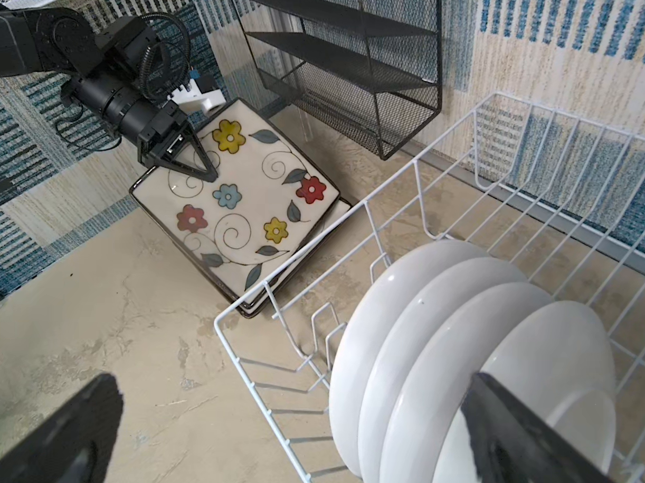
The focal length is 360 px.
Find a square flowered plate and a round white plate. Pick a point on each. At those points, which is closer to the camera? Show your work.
Square flowered plate: at (240, 220), depth ≈ 51.3 cm
Round white plate: at (413, 271), depth ≈ 25.0 cm
Compare the depths: 25.0 < 51.3
Answer: round white plate
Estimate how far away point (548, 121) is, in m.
0.427
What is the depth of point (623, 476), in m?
0.290
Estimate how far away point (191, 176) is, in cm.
48.6
